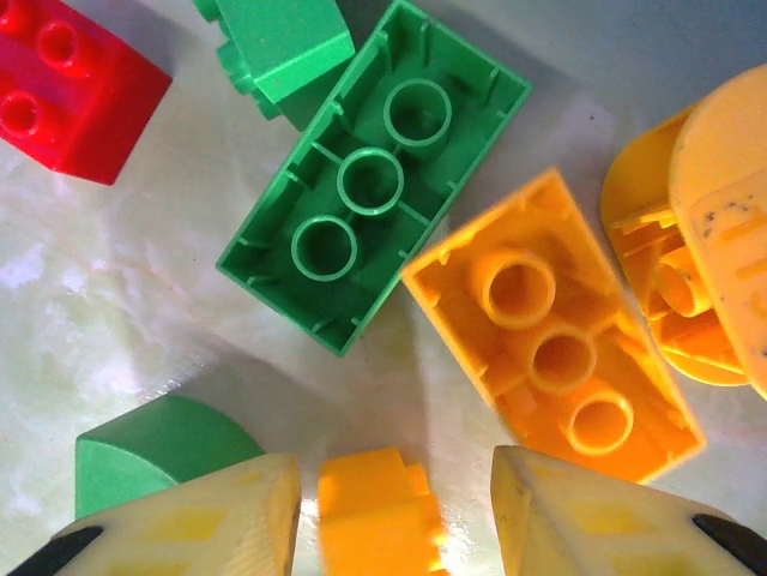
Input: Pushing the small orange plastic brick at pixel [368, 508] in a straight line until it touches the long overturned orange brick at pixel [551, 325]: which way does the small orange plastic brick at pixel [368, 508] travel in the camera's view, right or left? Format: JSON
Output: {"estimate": "right"}
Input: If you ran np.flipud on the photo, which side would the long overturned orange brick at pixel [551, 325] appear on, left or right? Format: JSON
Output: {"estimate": "right"}
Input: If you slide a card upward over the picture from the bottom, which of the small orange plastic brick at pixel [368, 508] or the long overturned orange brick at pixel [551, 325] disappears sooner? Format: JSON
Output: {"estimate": "the small orange plastic brick"}
